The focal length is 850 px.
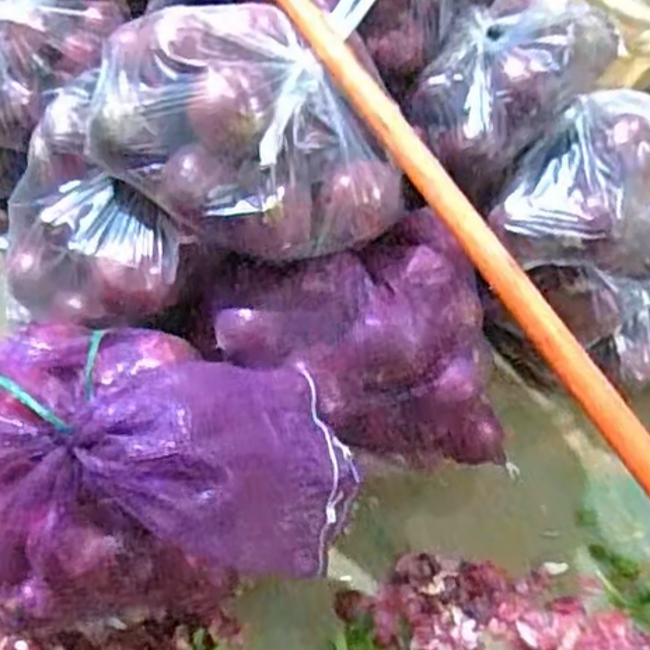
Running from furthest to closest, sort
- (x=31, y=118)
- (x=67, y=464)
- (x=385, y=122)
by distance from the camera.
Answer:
(x=31, y=118), (x=385, y=122), (x=67, y=464)

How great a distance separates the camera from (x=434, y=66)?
1.155 meters

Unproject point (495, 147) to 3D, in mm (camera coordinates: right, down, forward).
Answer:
(220, -235, 1157)

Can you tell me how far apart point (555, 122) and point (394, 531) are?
60.4 cm

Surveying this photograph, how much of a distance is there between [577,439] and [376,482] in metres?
0.323

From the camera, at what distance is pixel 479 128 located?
1.148 m

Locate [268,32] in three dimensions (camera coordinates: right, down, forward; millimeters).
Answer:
(-69, -342, 997)

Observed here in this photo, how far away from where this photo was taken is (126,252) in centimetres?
104.6

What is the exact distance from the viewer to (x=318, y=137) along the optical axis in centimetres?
98.4

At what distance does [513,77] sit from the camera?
3.747 feet

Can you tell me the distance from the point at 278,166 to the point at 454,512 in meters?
0.600

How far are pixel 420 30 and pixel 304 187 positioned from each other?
0.324 metres

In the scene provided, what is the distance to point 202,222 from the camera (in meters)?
0.989

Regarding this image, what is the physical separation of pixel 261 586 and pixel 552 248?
59.9 centimetres

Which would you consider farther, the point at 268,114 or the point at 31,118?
the point at 31,118

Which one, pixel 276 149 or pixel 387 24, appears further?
pixel 387 24

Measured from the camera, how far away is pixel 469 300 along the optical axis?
1.098m

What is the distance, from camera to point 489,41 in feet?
3.862

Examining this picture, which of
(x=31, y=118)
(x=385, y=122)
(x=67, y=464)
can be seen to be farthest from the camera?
(x=31, y=118)

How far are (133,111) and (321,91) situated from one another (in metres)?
0.220

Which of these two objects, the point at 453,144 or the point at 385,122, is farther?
the point at 453,144

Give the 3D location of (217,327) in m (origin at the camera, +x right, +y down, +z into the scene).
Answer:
(-0.134, 0.002, 1.044)

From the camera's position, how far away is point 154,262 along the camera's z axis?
1.033m
